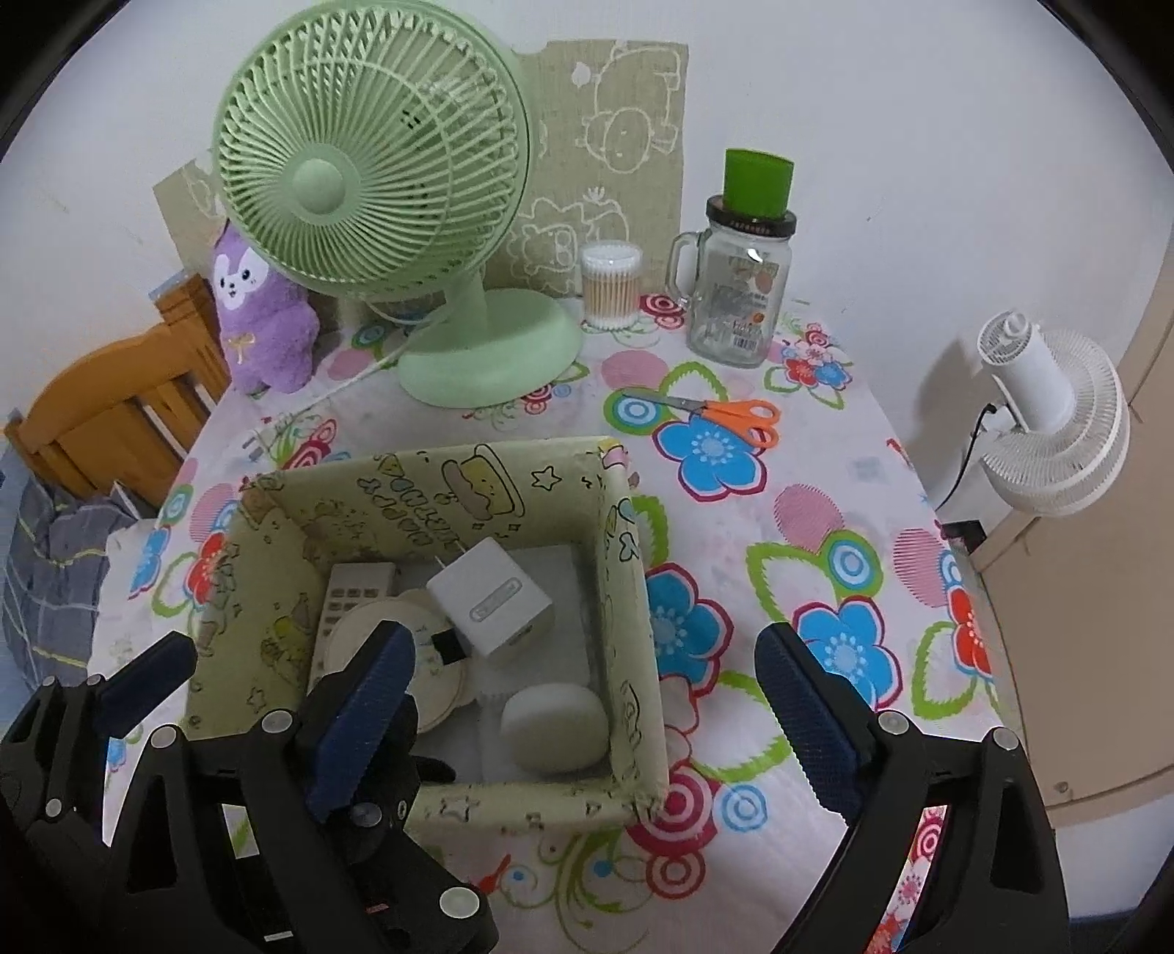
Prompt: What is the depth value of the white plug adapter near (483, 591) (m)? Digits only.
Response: 0.190

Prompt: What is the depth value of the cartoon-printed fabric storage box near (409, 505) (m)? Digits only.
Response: 0.214

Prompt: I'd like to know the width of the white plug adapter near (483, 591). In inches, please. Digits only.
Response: 1.5

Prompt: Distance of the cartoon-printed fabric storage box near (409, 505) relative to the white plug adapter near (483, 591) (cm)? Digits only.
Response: 6.2

